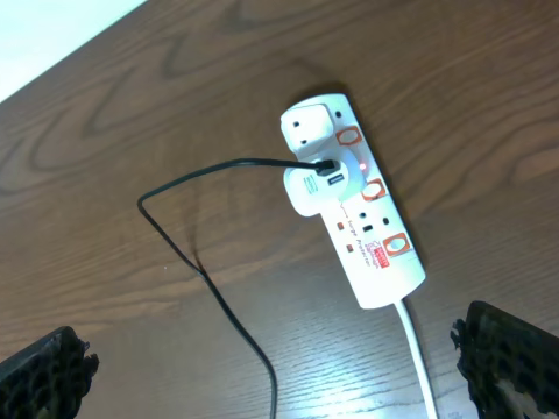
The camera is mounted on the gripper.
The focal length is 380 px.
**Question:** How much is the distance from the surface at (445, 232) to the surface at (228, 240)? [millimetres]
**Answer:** 220 millimetres

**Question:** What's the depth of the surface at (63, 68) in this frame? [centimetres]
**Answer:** 48 centimetres

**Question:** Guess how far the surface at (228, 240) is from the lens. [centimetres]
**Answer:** 42 centimetres

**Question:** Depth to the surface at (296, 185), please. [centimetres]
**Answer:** 34 centimetres

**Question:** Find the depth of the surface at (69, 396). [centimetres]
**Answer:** 9 centimetres

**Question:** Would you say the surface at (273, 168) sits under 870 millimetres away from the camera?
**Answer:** yes

